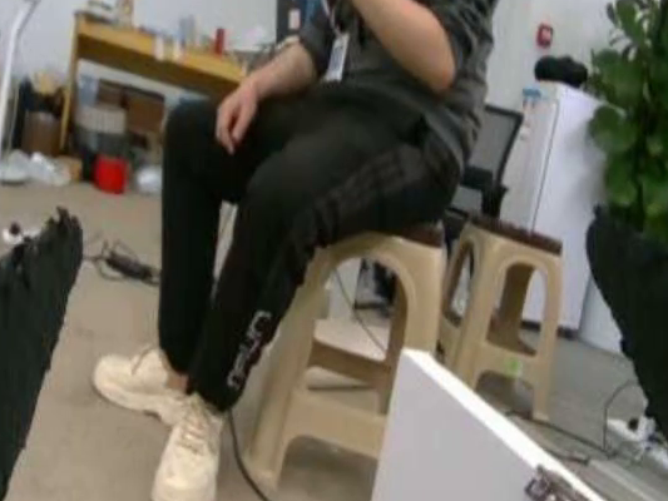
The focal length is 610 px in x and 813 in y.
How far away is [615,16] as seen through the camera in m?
3.630

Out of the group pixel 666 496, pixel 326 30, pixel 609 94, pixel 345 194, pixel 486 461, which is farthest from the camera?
pixel 609 94

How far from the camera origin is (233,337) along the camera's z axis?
1.069 m

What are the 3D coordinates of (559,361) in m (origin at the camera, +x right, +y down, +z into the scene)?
(1.095, 0.406, 3.095)

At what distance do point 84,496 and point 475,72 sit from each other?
3.109ft

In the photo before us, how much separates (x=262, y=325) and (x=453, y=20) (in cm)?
56.0

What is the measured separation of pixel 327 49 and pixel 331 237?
0.454 metres

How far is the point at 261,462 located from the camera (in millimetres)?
1258

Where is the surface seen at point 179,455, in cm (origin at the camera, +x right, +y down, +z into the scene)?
(-27.8, 27.6, 108.3)

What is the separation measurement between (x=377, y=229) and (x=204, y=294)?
42.6 cm

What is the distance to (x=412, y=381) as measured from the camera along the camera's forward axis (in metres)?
0.521

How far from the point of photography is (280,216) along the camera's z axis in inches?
39.36

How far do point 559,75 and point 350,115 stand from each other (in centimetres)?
300.0

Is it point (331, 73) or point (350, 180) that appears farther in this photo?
point (331, 73)

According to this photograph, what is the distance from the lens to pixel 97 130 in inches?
150.21

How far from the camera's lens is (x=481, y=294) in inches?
82.16

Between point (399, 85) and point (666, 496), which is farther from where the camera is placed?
point (666, 496)

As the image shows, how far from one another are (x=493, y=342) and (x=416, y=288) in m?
1.027

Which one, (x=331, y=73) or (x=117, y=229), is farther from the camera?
(x=117, y=229)

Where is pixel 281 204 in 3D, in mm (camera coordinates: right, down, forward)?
(-88, -57, 1001)

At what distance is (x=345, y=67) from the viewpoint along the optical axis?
1.301 metres

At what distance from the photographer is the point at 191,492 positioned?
41.48 inches

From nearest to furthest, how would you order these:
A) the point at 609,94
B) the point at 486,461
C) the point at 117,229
the point at 486,461, the point at 117,229, the point at 609,94
